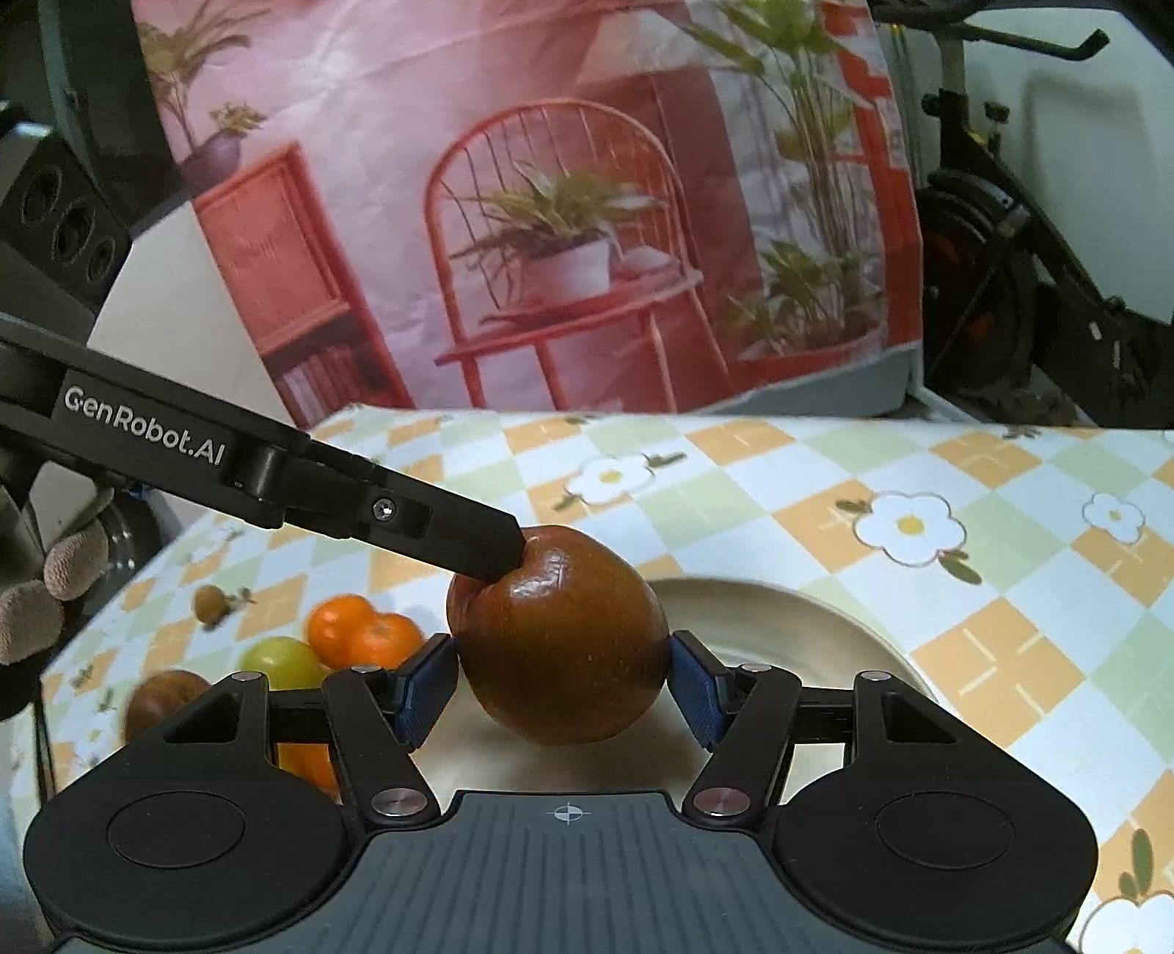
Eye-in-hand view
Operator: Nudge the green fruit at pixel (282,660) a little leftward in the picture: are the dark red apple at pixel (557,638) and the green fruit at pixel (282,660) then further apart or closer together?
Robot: further apart
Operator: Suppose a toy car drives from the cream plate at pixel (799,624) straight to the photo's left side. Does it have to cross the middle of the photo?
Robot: yes
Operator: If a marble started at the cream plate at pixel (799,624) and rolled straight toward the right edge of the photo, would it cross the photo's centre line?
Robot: no
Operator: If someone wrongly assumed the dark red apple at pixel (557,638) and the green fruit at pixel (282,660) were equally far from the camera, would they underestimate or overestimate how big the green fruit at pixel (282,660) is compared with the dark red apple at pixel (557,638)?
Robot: underestimate
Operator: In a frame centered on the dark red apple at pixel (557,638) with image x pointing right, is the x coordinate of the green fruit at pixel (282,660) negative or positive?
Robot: negative
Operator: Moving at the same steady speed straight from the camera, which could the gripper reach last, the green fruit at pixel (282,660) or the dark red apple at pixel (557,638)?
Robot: the green fruit
